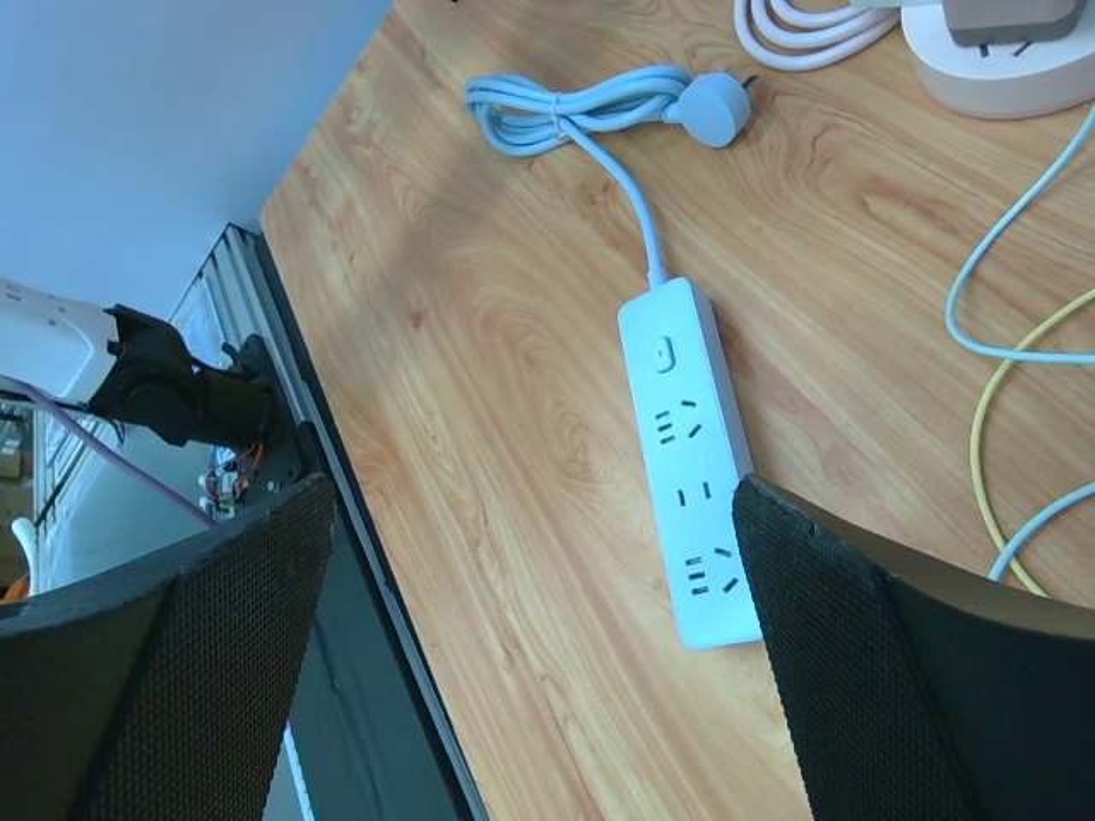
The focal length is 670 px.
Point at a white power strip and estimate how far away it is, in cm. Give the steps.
Location: (697, 460)
Opposite edges: (663, 284), (732, 641)
Size in the image = sqrt((732 - 663)^2 + (641 - 284)^2) = 364 px
True size: about 17.0 cm
Depth = focal length * true size / size in the image = 670 * 17.0 / 364 = 31.3 cm
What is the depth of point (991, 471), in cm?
24.9
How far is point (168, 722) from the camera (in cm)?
8.4
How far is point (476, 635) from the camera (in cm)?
39.2
